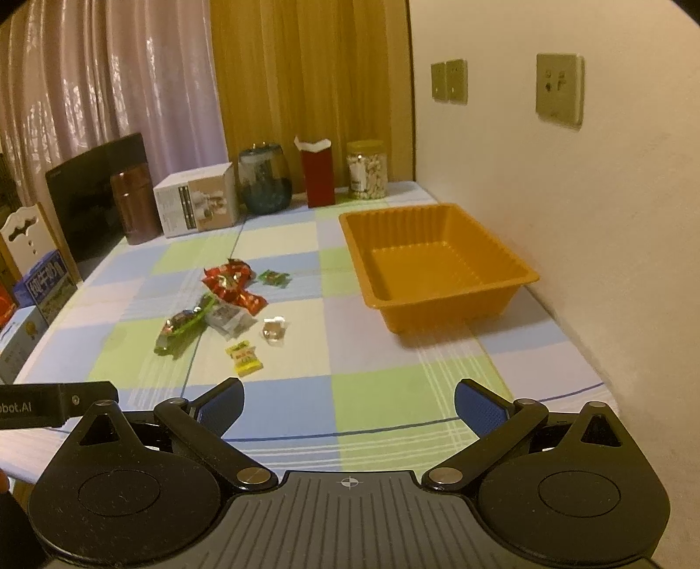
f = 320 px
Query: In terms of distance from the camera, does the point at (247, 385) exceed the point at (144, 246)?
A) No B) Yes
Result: A
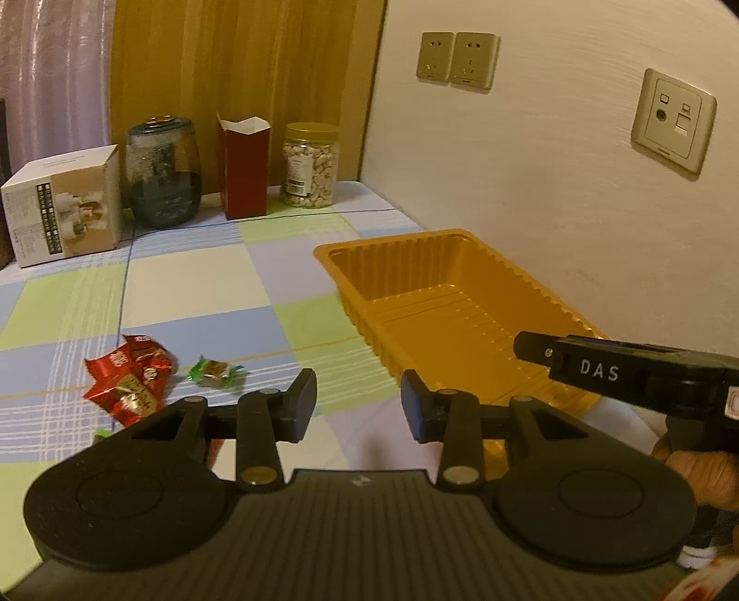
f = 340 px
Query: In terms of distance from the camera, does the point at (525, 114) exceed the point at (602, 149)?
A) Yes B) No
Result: A
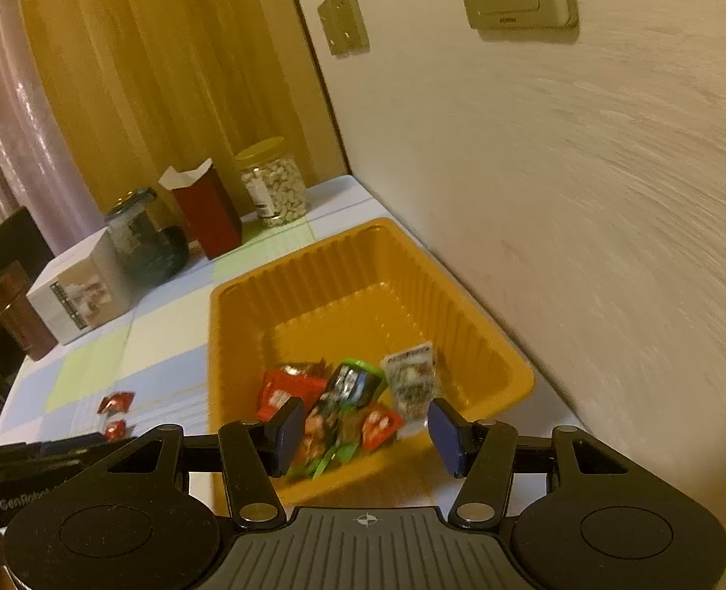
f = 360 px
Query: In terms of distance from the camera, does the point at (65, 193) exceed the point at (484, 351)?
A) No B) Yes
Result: B
